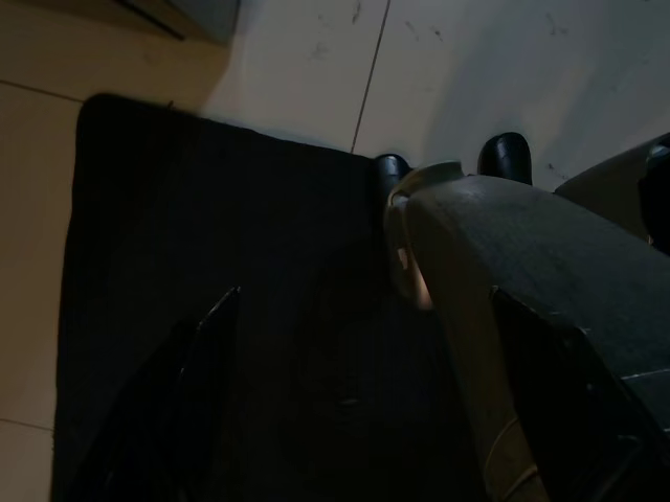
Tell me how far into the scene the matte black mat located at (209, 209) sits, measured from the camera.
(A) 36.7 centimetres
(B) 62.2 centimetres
(B) 62.2 centimetres
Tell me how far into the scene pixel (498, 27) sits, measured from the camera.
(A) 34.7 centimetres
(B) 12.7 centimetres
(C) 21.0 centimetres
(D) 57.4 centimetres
(D) 57.4 centimetres
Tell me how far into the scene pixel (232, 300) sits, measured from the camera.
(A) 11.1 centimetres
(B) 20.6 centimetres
(A) 11.1 centimetres
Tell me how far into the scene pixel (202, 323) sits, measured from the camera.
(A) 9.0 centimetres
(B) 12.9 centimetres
(A) 9.0 centimetres
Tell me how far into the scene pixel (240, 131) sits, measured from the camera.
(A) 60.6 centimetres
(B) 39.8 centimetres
(A) 60.6 centimetres
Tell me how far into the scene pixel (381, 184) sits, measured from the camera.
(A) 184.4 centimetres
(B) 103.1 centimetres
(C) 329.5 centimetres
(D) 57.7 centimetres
(D) 57.7 centimetres
